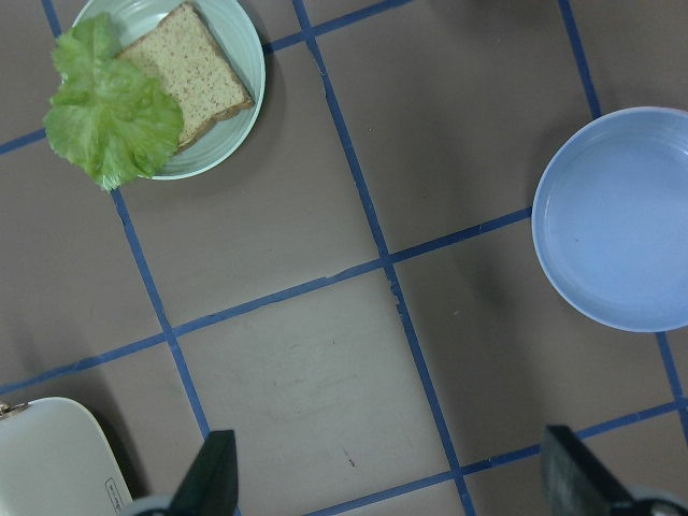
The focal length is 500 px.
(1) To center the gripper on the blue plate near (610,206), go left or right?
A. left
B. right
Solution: B.
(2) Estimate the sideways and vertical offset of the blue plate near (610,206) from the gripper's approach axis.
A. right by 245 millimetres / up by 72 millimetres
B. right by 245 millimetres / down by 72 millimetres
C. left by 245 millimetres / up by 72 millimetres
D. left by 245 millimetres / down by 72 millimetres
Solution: A.
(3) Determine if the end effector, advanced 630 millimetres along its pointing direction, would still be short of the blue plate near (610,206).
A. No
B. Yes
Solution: A.
